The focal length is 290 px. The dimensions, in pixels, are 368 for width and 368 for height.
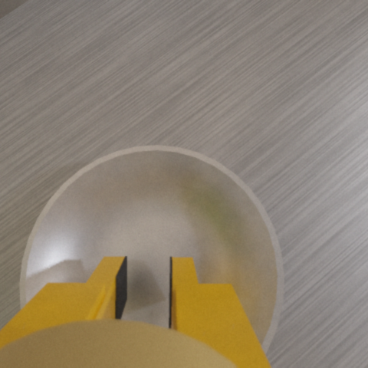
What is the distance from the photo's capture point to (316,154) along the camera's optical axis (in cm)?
17.5

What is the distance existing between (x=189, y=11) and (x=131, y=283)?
0.188 meters

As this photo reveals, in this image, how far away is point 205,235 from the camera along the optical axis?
0.163 meters

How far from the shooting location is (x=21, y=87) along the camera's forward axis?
0.207 m

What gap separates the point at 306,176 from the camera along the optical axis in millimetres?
171

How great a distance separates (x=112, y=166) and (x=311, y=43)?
6.04 inches

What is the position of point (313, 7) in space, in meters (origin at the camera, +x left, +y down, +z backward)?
(-0.089, -0.122, -0.204)

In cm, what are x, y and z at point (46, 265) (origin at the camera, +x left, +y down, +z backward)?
(7.1, 4.2, -15.2)

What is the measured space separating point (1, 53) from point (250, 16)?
0.182m

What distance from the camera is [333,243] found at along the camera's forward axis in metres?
0.160

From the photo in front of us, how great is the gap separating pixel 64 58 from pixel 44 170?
0.084 meters

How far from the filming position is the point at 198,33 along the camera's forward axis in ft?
0.676

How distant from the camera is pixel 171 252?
162 millimetres

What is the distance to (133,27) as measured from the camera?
21.3 cm

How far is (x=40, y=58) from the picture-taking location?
0.696 feet

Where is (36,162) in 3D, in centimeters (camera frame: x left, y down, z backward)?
(9.5, -1.3, -18.9)
